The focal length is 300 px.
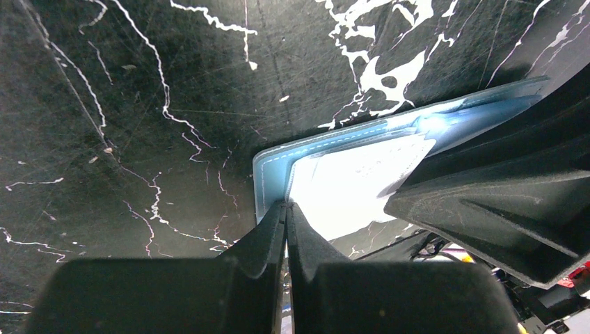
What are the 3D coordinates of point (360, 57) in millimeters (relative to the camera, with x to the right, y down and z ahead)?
(23, -36, 97)

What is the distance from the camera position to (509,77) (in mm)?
147

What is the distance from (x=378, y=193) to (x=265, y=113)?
9.2 centimetres

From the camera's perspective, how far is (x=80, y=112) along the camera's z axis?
7.4cm

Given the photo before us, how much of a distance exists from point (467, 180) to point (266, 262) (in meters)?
0.109

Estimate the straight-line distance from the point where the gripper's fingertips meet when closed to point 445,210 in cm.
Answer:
8.1

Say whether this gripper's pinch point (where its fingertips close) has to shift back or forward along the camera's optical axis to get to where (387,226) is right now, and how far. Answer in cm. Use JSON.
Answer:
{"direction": "forward", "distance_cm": 12.2}

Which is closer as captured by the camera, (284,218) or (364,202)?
(284,218)

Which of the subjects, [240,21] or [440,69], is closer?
[240,21]

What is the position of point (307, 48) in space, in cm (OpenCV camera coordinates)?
(0.5, -3.5, 8.6)

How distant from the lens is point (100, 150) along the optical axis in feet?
0.278

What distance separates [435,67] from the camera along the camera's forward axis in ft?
0.382

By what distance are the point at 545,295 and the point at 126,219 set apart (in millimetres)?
438

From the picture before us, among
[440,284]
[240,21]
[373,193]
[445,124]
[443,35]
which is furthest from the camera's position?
[373,193]

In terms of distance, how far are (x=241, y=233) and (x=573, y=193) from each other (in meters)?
0.152

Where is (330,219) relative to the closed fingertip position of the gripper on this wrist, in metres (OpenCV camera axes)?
(0.026, 0.010, 0.022)

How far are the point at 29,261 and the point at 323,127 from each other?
0.120 meters

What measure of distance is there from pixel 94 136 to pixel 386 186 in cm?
13.3

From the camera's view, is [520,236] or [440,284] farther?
[520,236]

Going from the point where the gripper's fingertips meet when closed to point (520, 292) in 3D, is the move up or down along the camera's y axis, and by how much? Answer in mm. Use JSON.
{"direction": "down", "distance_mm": 128}

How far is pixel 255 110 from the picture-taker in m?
0.097

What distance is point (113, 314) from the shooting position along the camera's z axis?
1.16 inches

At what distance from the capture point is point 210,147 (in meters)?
0.102

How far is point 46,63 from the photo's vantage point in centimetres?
6.2

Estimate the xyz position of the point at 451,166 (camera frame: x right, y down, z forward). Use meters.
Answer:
(0.081, -0.002, 0.150)

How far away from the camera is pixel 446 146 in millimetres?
160

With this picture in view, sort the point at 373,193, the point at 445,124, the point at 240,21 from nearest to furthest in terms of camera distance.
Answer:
the point at 240,21, the point at 445,124, the point at 373,193
